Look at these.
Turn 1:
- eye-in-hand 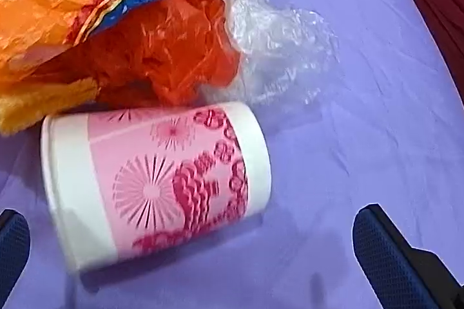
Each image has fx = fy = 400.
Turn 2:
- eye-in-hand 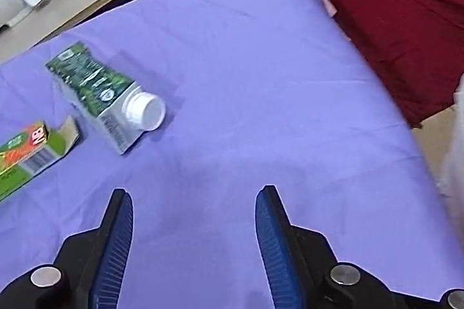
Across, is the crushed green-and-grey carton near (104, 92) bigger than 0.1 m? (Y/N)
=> N
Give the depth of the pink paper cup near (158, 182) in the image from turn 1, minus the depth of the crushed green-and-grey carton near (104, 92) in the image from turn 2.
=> -0.159 m
